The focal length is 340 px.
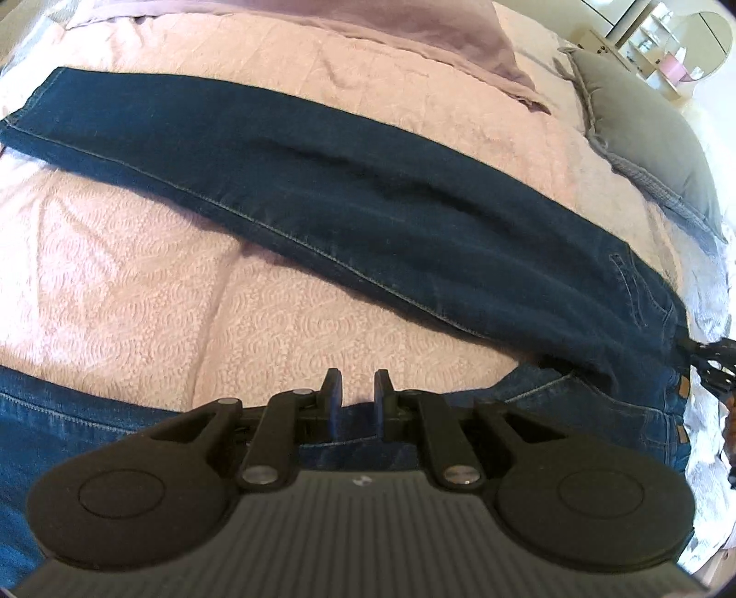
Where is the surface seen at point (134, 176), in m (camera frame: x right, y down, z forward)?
(-0.166, -0.087, 0.191)

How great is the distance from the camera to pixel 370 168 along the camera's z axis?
24.8 cm

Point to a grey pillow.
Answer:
[644,134]

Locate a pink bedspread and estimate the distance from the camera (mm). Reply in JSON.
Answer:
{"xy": [137, 285], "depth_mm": 169}

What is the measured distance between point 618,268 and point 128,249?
17.36 inches

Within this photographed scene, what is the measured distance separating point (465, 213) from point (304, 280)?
0.455 feet

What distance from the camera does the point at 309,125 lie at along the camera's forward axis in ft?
0.823

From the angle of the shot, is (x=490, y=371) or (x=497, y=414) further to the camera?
(x=490, y=371)

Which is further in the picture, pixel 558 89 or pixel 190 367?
pixel 558 89

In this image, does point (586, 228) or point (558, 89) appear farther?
point (558, 89)

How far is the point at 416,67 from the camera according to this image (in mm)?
344

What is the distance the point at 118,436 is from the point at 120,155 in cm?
19.9

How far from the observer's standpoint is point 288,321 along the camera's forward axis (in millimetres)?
194

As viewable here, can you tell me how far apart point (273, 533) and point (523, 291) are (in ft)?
0.777

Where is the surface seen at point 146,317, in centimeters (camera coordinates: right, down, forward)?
(-12.4, 1.1, 16.3)

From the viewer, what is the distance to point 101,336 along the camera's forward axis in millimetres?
147

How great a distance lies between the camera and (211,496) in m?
0.050

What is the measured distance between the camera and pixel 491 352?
0.722ft

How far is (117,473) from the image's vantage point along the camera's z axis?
0.050m

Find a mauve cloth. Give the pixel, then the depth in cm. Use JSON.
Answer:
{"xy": [460, 36], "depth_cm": 36.4}
